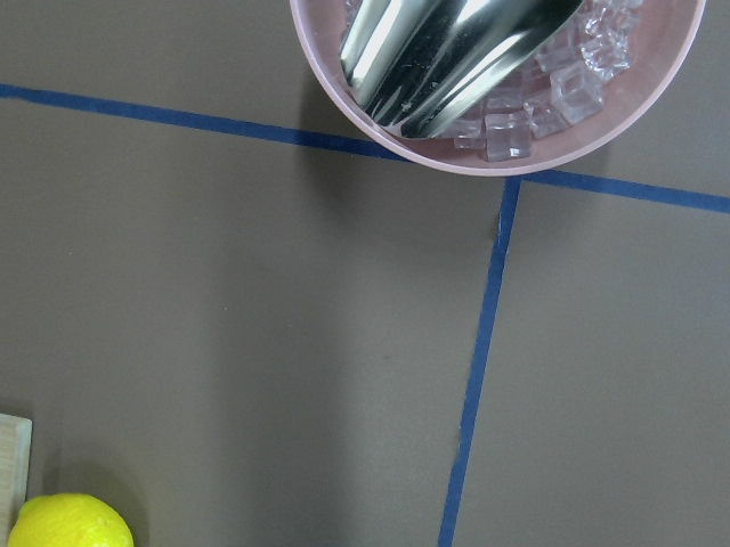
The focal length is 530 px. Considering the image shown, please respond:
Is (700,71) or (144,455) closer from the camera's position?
(700,71)

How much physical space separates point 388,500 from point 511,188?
23.6 centimetres

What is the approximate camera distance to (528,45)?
0.877 feet

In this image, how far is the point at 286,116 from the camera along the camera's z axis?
0.359 m

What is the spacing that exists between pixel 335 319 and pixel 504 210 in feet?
0.451

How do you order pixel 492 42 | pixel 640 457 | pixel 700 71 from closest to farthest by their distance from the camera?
pixel 492 42
pixel 700 71
pixel 640 457

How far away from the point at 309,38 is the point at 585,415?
299 mm

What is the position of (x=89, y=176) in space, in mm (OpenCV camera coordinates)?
(-195, -67, 370)

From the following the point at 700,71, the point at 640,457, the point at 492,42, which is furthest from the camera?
the point at 640,457

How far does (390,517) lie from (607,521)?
6.00 inches

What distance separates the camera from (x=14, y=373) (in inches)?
15.18

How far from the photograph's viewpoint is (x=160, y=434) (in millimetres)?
384

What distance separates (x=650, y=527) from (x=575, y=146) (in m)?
0.280

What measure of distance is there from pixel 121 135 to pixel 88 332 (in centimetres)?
14.3

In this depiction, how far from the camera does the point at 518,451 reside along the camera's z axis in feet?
1.212

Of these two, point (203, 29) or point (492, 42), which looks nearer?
point (492, 42)

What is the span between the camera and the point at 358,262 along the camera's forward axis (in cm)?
36.5

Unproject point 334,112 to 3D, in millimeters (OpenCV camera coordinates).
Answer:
(-21, -108, 357)

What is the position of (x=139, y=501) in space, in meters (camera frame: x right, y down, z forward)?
(-0.167, 0.170, 0.389)

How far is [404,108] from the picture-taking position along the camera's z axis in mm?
296

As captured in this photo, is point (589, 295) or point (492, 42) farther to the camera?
point (589, 295)

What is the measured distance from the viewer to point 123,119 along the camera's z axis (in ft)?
1.199

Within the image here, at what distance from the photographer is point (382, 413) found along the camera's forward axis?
0.373 metres
